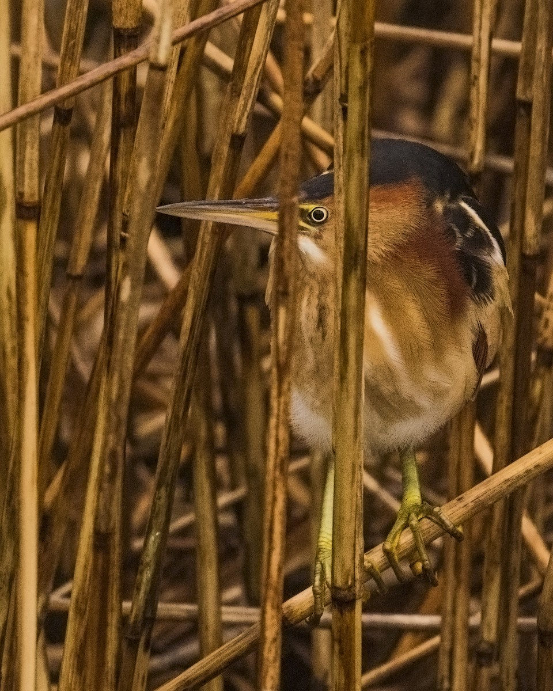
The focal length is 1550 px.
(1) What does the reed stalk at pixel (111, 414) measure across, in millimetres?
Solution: 9 millimetres
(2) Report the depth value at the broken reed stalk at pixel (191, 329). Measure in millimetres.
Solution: 499 millimetres
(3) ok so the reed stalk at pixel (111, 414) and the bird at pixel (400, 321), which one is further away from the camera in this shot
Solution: The bird
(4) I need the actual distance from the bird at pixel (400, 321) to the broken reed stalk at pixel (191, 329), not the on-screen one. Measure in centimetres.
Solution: 10 centimetres
